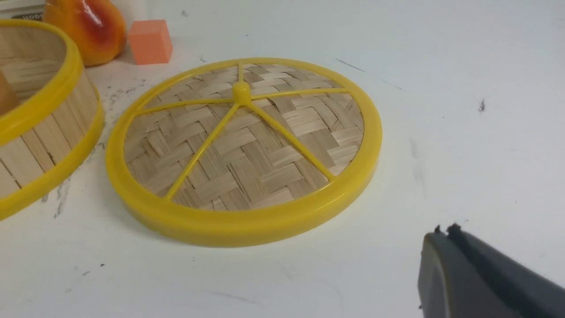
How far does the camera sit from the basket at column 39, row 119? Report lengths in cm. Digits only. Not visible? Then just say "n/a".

29.0

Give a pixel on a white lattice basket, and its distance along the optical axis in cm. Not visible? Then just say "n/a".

n/a

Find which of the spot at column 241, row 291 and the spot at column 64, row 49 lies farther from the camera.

spot at column 64, row 49

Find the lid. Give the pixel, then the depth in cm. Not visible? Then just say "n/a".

column 242, row 145, 28.8 cm

